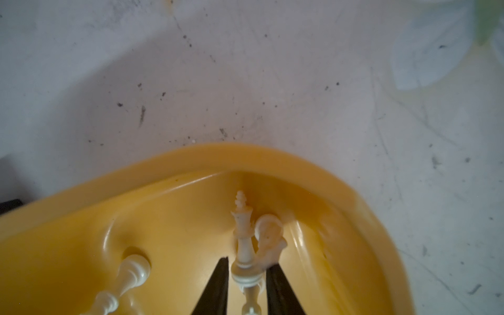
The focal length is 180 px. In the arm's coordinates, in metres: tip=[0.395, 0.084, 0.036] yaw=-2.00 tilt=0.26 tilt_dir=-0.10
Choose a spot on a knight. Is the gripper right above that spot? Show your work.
Knight: at (269, 237)
Where the gripper would land: (244, 267)
Offset right in the image ≈ 0.013 m
Offset up in the image ≈ 0.016 m
Image right, in the arm's axes = (cos(yaw), sin(yaw)) = (cos(-2.00), sin(-2.00)) = (-0.416, -0.909)
Image up, in the arm's axes = (-sin(yaw), cos(yaw)) = (0.909, -0.416)
Move = offset right · image right + offset up · image up = 0.013 · (-0.416, -0.909) + 0.016 · (0.909, -0.416) = (0.009, -0.018) m
New position = tip + move = (0.395, 0.084) + (0.009, -0.018) = (0.404, 0.066) m
Distance to move = √(0.009² + (-0.018)²) = 0.02012 m
Lined up (within 0.02 m)? 0.02012 ≥ 0.02, so no
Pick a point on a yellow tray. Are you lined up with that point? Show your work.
Yellow tray: at (191, 155)
Where the gripper would land: (244, 267)
Offset right in the image ≈ -0.009 m
Offset up in the image ≈ 0.063 m
Image right, in the arm's axes = (cos(yaw), sin(yaw)) = (cos(-2.00), sin(-2.00)) = (-0.416, -0.909)
Image up, in the arm's axes = (-sin(yaw), cos(yaw)) = (0.909, -0.416)
Move = offset right · image right + offset up · image up = -0.009 · (-0.416, -0.909) + 0.063 · (0.909, -0.416) = (0.061, -0.018) m
New position = tip + move = (0.395, 0.084) + (0.061, -0.018) = (0.456, 0.066) m
Distance to move = √(0.061² + (-0.018)²) = 0.064 m
Lined up (within 0.02 m)? 0.064 ≥ 0.02, so no
